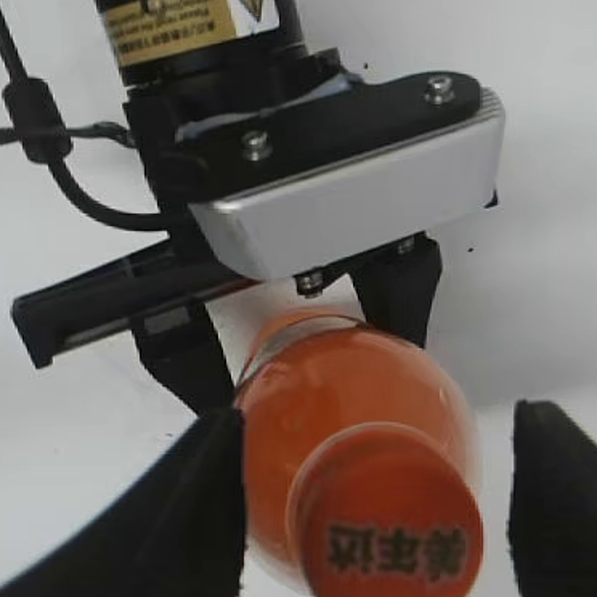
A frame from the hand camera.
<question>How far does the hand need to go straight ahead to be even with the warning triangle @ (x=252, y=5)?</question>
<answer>12.9 cm</answer>
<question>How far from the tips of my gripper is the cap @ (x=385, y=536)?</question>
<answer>1.0 cm</answer>
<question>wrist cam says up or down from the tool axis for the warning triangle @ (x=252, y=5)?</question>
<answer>up</answer>
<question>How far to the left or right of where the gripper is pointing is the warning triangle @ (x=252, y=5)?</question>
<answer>left 3.3 cm</answer>
